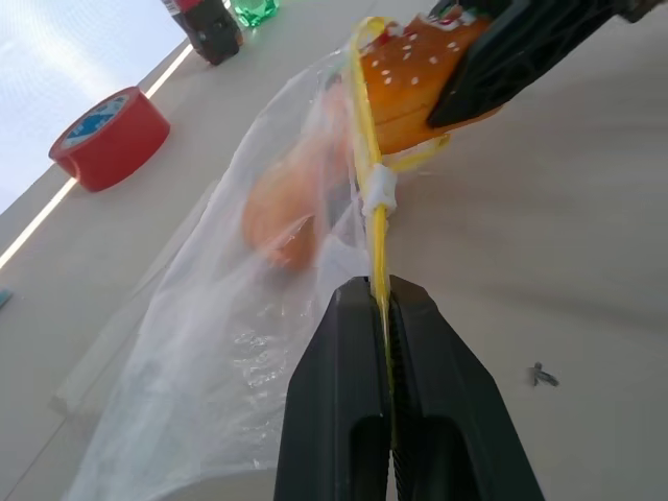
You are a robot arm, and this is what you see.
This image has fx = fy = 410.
**Which lies at the greater depth: the spot at x=175, y=51 or the spot at x=194, y=242?**
the spot at x=175, y=51

**Need the camera-distance difference: the spot at x=161, y=136 minus the spot at x=289, y=215. Use cm.**
about 20.6 centimetres

**Tell me how far into the scene the spot at x=309, y=223 sits, measured from the camera. Use cm.**
about 18.6 centimetres

**For this image, determine the depth of the spot at x=179, y=151. Use cm.**
about 37.3 centimetres

**From the camera, how far is the spot at x=160, y=261? Use cm.**
about 26.3 centimetres

